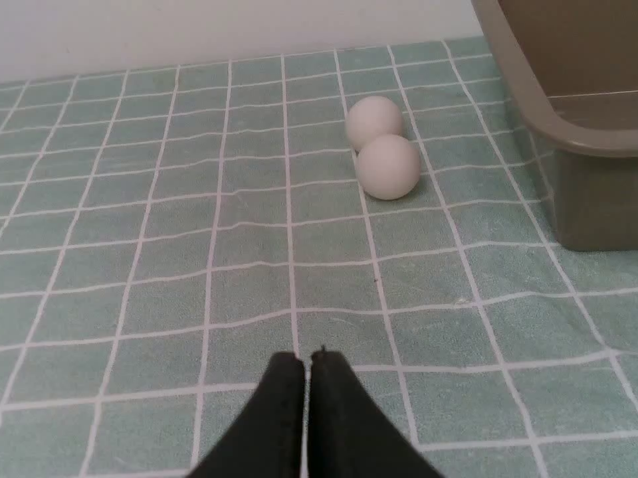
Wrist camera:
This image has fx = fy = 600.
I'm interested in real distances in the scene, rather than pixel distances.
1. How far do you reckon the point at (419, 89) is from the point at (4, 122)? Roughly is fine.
~35 cm
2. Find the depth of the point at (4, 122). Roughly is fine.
~50 cm
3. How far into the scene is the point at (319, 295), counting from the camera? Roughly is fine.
~32 cm
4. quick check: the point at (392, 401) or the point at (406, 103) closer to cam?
The point at (392, 401)
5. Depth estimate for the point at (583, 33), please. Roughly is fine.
~43 cm
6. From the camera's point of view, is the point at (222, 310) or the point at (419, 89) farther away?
The point at (419, 89)
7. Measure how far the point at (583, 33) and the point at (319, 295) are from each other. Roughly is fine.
~27 cm
